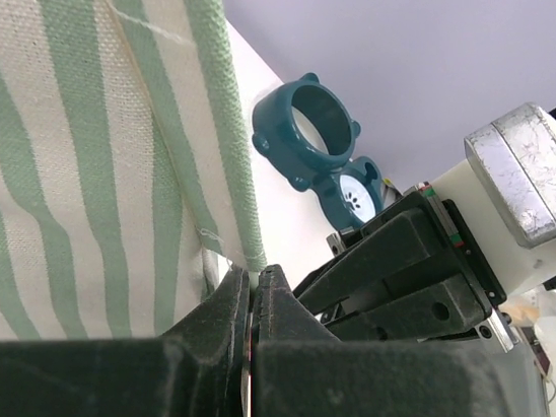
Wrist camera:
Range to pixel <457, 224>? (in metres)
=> 0.171
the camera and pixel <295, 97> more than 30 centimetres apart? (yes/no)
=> yes
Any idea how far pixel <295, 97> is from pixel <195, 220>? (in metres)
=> 0.508
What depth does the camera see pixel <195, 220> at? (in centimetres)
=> 13.1
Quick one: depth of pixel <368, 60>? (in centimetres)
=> 64.1
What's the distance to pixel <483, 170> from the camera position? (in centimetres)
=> 13.6
